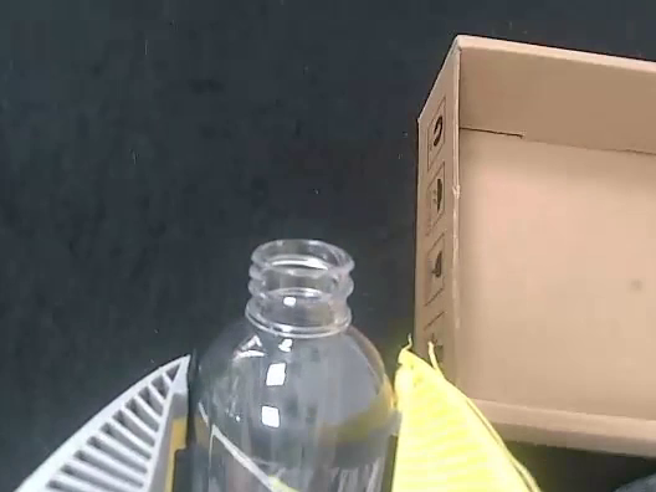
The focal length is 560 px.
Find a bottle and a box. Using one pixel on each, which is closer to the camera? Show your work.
Bottle: at (292, 394), depth ≈ 10.9 cm
Box: at (552, 255), depth ≈ 25.8 cm
Comparison: 10.9 < 25.8
Answer: bottle
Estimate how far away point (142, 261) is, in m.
0.244
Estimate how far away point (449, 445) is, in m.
0.102
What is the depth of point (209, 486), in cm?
11.6
